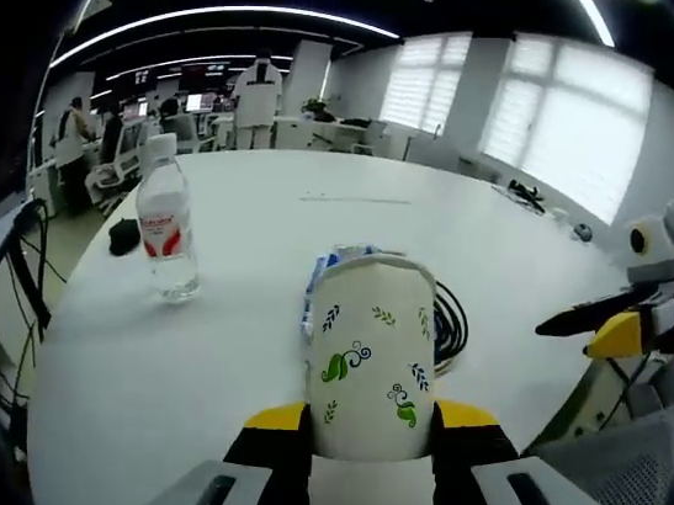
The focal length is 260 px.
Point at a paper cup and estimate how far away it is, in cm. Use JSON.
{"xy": [371, 350], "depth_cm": 9.4}
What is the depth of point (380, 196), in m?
0.641
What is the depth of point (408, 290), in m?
0.106
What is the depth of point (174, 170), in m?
0.165
